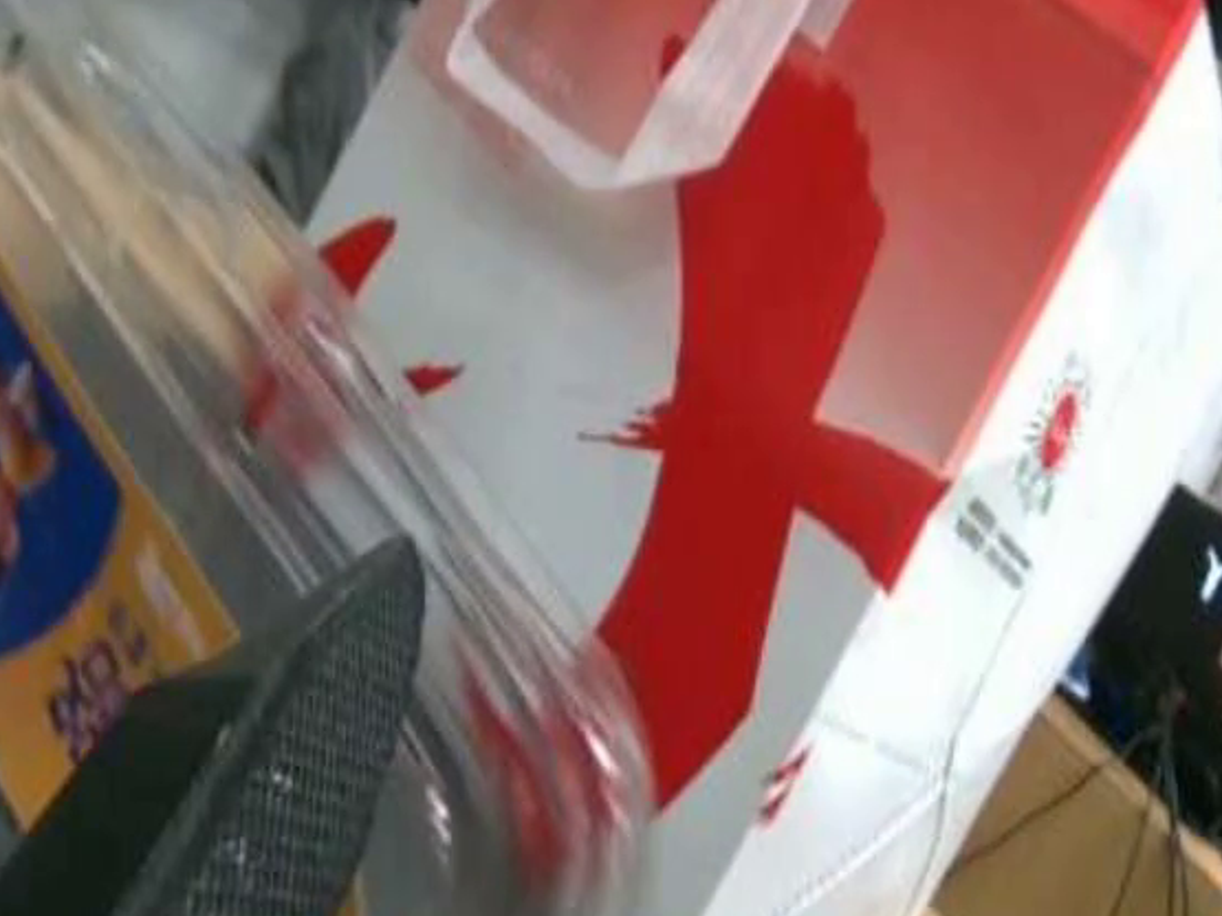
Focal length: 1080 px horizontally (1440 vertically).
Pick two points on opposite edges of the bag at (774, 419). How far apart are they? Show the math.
Physical size ≈ 33.2 cm
Edges: (347, 154), (1092, 616)
Size in pixels = √((1092 - 347)² + (616 - 154)²) = 877 px
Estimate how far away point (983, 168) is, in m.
0.312
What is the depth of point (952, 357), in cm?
31.0
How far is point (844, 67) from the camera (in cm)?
32.9
